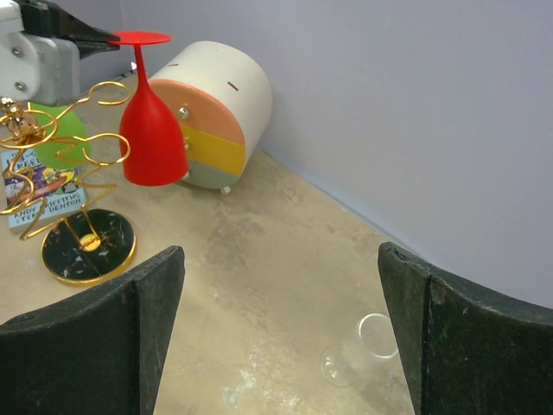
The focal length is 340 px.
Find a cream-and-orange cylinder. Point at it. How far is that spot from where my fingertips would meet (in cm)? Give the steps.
Where the fingertips would meet: at (279, 248), depth ≈ 15.0 cm
Cream-and-orange cylinder: at (212, 104), depth ≈ 56.2 cm
Ahead = object depth − fingertip depth = 56.2 − 15.0 = 41.2 cm
Right of the fingertips ≈ -11.5 cm
Down from the fingertips ≈ -19.5 cm
Total distance = √(ahead² + right² + down²) = √(41.2² + (-11.5)² + (-19.5)²) = 47.0 cm
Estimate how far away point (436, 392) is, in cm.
9.5
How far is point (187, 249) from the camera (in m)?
0.663
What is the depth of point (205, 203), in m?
0.735
